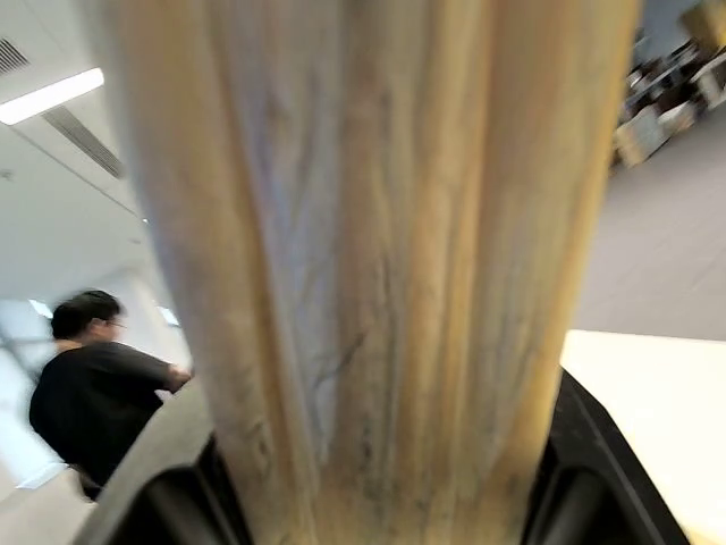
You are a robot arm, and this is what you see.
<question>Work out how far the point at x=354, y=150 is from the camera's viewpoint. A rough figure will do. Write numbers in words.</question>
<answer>four centimetres</answer>
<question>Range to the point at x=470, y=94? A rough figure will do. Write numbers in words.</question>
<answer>four centimetres</answer>
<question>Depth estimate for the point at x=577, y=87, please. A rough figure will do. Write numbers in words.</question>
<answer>four centimetres</answer>
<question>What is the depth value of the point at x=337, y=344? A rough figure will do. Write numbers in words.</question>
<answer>five centimetres</answer>
